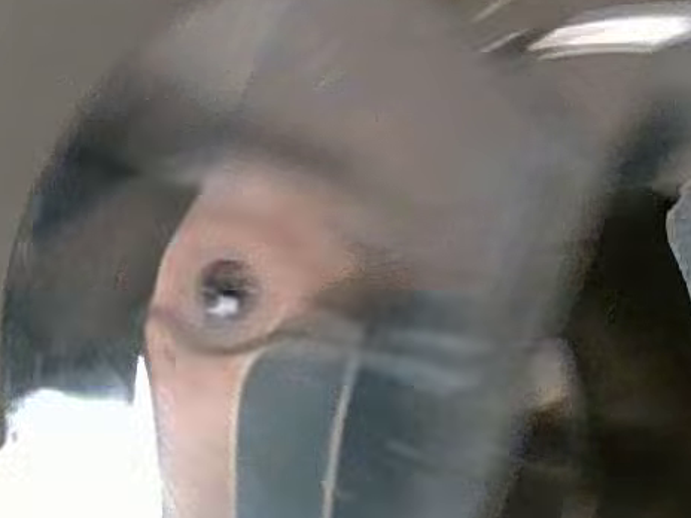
**What is the depth value of the spot at pixel (x=566, y=70)? Tell me briefly.**
0.239m or so.

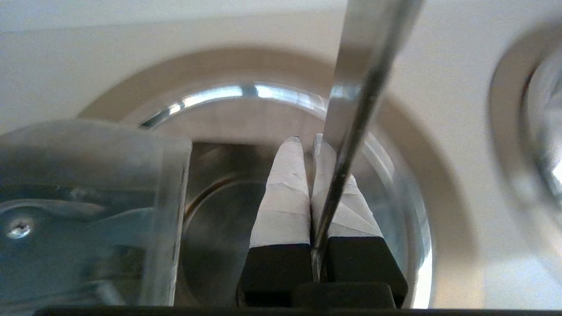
**What is the depth value of the spot at pixel (x=538, y=209)? Tell me briefly.**
0.215m or so.

